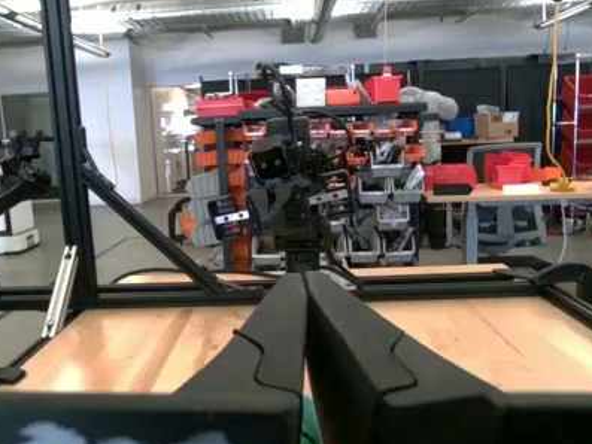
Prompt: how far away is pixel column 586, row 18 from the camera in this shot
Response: about 4.80 m

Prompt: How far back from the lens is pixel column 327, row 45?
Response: about 4.88 m

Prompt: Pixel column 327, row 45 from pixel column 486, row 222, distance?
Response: about 2.69 m

